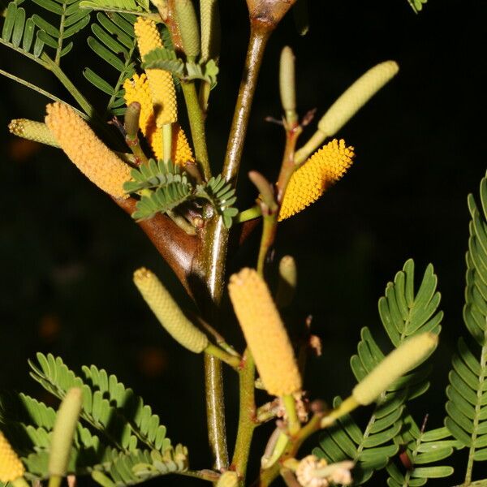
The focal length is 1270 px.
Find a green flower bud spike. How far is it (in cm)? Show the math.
Pixel: (385, 374)
Endpoints: (321, 427), (435, 334)
Span in pixels = √((435 − 321)² + (427 − 334)²) = 147 px
Physical span ≈ 3.0 cm
Depth = focal length × physical span / span in pixels = 1270 × 3.0 / 147 = 25.9 cm
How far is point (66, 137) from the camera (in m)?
0.280
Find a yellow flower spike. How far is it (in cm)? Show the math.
Pixel: (264, 333)
Endpoints: (241, 271), (288, 393)
Span in pixels = √((288 − 241)² + (393 − 271)²) = 131 px
Physical span ≈ 2.6 cm
Depth = focal length × physical span / span in pixels = 1270 × 2.6 / 131 = 25.2 cm
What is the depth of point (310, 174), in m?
0.313
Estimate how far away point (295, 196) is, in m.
0.312
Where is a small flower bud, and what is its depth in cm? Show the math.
Pixel: (64, 432)
Endpoints: (54, 475), (75, 387)
Span in pixels = √((75 − 54)² + (475 − 387)²) = 90 px
Physical span ≈ 1.8 cm
Depth = focal length × physical span / span in pixels = 1270 × 1.8 / 90 = 25.4 cm
